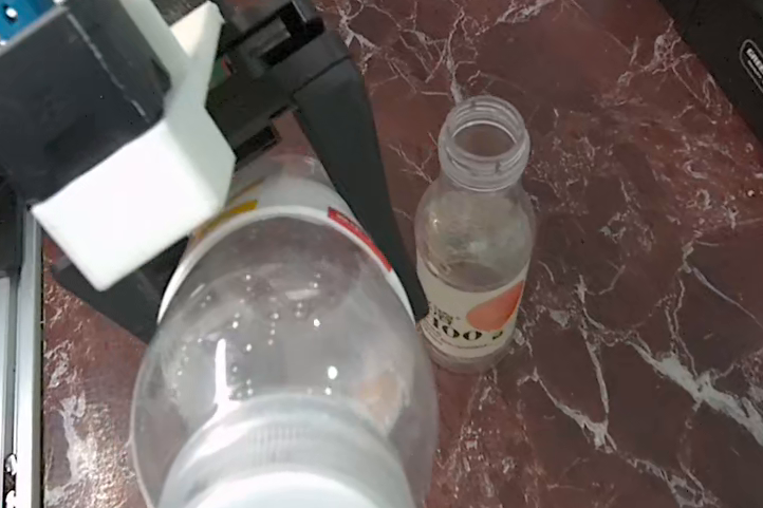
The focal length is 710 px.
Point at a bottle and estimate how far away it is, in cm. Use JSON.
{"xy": [286, 396], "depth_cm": 10.9}
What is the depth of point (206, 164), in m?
0.139
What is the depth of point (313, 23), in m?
0.205
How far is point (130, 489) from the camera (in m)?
0.435
